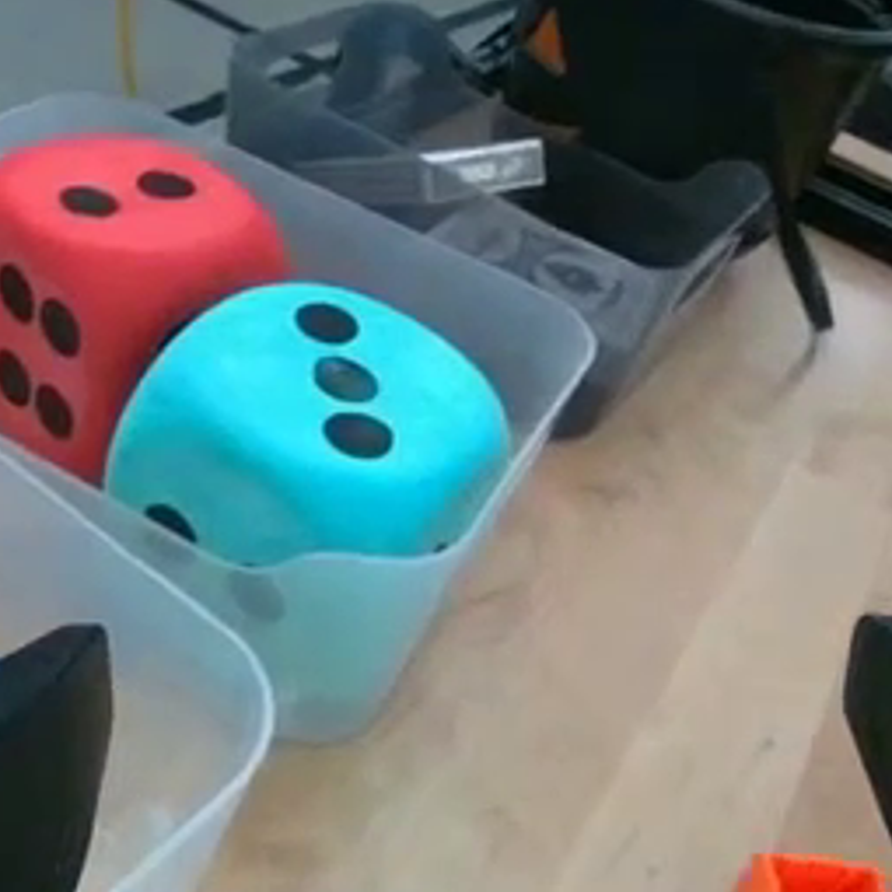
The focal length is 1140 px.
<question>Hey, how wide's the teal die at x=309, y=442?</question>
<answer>3.3in</answer>
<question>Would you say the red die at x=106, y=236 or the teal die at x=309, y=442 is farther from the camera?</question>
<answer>The red die</answer>
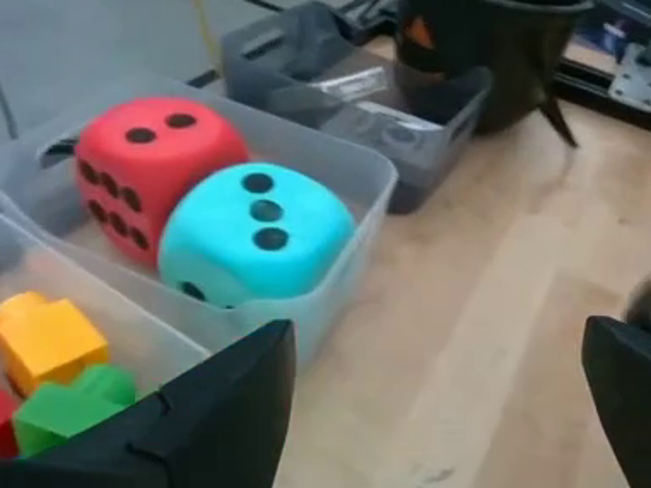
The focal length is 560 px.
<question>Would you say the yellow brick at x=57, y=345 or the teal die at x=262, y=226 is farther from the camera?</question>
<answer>The teal die</answer>
